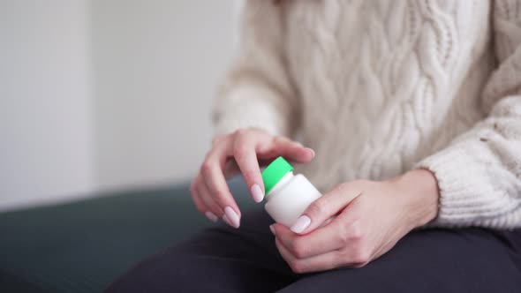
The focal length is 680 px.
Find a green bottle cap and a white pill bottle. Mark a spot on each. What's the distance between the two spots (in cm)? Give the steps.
Green bottle cap: at (275, 173), depth ≈ 72.3 cm
White pill bottle: at (286, 192), depth ≈ 71.4 cm
Gap in the image plane ≈ 2.3 cm
Depth gap = 72.3 − 71.4 = 0.9 cm
Straight-line distance = √(gap in the image plane² + depth gap²) = √(2.3² + 0.9²) = 2.5 cm
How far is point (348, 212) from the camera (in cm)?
70.6
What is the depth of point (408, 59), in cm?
92.8
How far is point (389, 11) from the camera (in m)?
0.950
